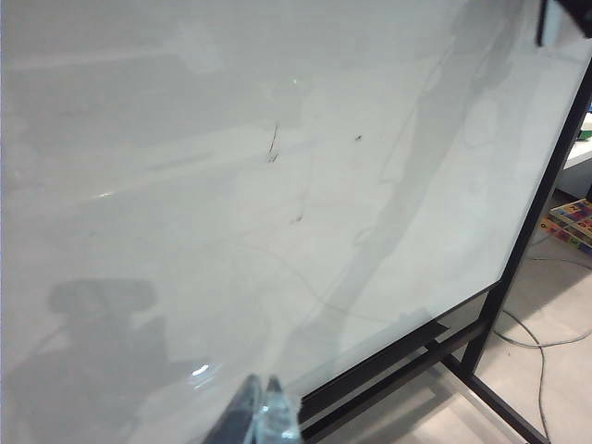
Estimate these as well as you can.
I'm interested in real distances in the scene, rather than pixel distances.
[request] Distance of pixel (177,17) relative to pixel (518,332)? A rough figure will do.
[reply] Measured in 3D, the distance from pixel (518,332) to pixel (177,17) is 1547 mm.
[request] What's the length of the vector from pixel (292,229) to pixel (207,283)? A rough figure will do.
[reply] As the crow flies, pixel (292,229) to pixel (207,283) is 118 mm.
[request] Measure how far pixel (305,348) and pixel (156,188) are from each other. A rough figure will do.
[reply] Straight-line distance, pixel (305,348) to pixel (156,188): 371 mm.
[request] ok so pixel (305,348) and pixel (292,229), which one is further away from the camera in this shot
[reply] From the camera's viewpoint, the farther of pixel (305,348) and pixel (292,229) is pixel (305,348).
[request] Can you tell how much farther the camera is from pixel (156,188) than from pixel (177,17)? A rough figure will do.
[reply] Compared with pixel (177,17), pixel (156,188) is farther from the lens by 55 mm.
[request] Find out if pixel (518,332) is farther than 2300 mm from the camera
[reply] No.
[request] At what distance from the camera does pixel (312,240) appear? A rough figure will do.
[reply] Pixel (312,240) lies at roughly 537 mm from the camera.
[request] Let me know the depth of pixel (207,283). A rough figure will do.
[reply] From the viewpoint of this photo, pixel (207,283) is 468 mm away.
